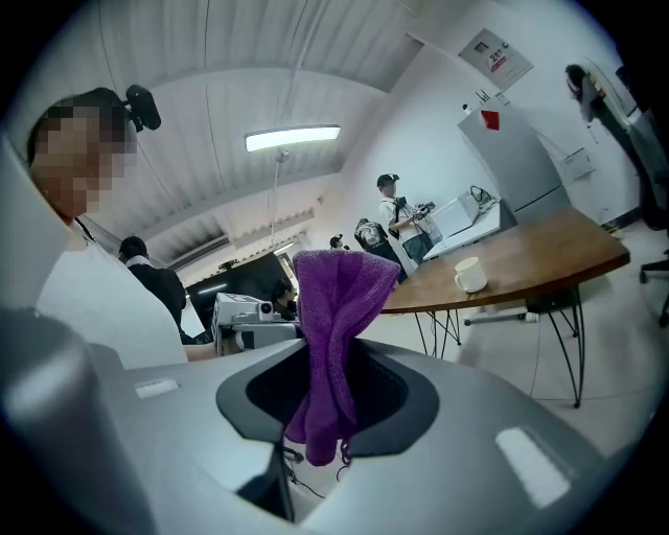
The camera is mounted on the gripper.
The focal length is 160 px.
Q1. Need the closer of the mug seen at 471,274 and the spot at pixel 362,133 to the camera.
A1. mug seen at 471,274

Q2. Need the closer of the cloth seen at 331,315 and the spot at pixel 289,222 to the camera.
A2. cloth seen at 331,315

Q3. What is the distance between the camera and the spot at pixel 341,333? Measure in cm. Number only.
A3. 8.9

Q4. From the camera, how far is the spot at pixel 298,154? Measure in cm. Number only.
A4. 239.4

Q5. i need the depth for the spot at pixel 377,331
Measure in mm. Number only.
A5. 2040

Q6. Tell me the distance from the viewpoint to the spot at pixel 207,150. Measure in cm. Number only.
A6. 138.2

